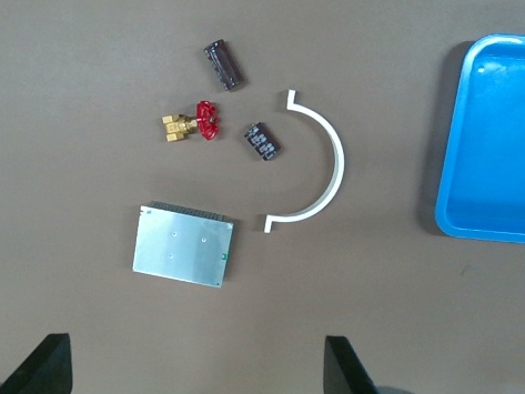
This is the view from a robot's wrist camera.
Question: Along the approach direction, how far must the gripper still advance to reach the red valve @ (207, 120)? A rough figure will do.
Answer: The red valve @ (207, 120) is 0.41 meters ahead.

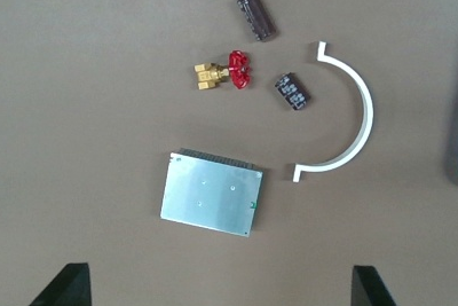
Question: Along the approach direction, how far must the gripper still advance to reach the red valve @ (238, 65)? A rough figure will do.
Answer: The red valve @ (238, 65) is 0.44 meters ahead.

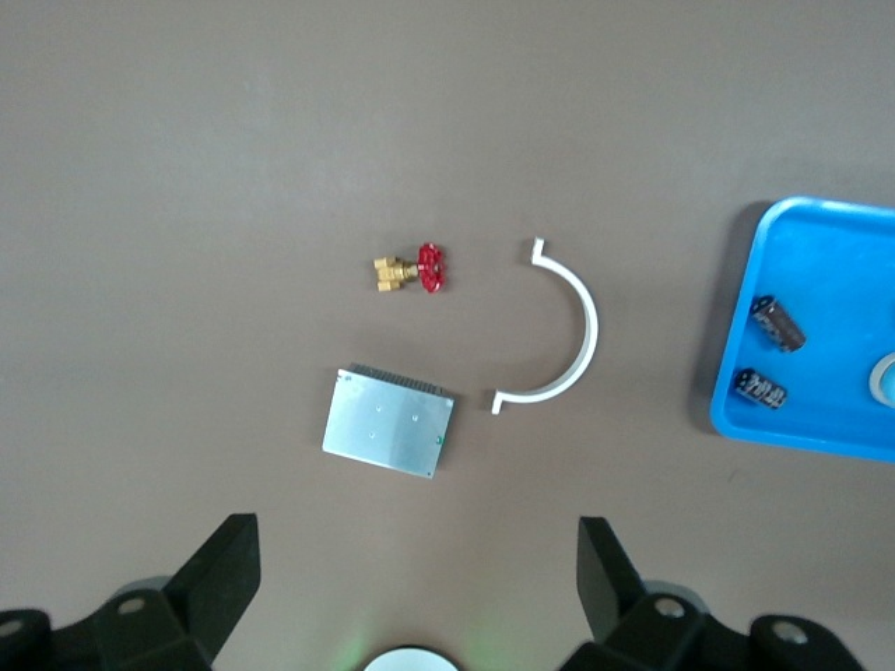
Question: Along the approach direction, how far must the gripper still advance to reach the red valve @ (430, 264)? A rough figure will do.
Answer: The red valve @ (430, 264) is 0.41 meters ahead.

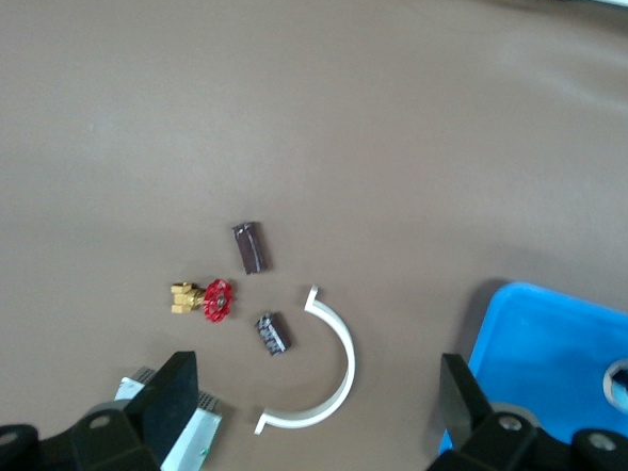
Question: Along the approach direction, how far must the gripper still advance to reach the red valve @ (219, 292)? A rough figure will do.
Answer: The red valve @ (219, 292) is 0.33 meters ahead.

